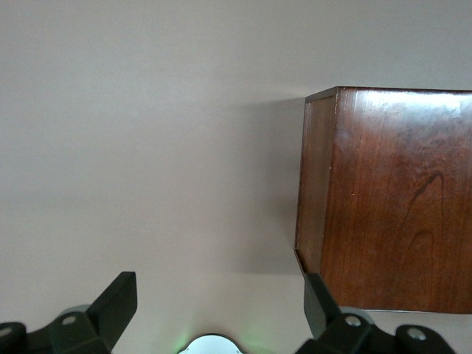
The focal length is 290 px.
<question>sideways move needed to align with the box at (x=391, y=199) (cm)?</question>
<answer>right 23.6 cm</answer>
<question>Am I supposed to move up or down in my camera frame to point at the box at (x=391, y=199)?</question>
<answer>up</answer>
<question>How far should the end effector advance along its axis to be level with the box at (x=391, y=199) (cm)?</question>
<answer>25.6 cm</answer>
